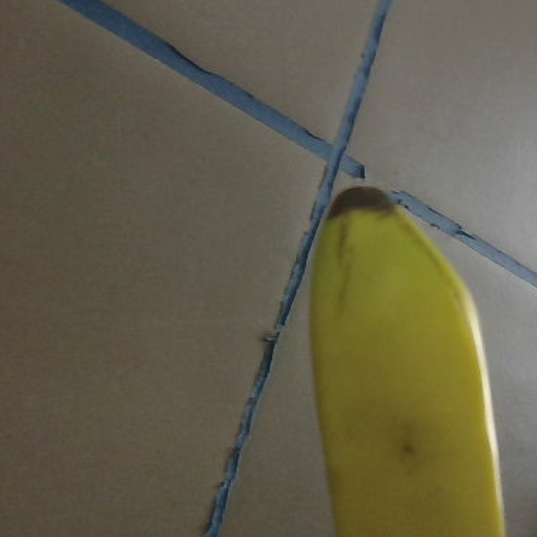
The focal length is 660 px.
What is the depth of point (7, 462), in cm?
27.8
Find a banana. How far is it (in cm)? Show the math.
Pixel: (400, 376)
Endpoints: (316, 398), (485, 376)
Size in pixels = √((485 - 316)² + (398 - 376)²) = 170 px
True size ≈ 3.1 cm
Depth = focal length · true size / size in pixels = 660 · 3.1 / 170 = 12.0 cm
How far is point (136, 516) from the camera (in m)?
0.32
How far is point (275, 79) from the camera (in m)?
0.35
